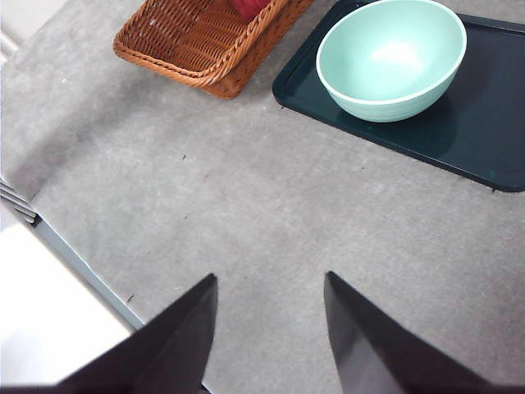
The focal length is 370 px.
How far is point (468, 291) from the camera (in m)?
0.264
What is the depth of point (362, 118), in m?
0.332
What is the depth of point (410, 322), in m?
0.267
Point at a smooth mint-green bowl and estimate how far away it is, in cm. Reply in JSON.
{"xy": [389, 59], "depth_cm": 36.7}
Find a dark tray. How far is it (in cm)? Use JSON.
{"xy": [469, 135], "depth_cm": 31.2}
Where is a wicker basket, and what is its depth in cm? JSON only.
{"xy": [195, 43], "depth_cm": 49.1}
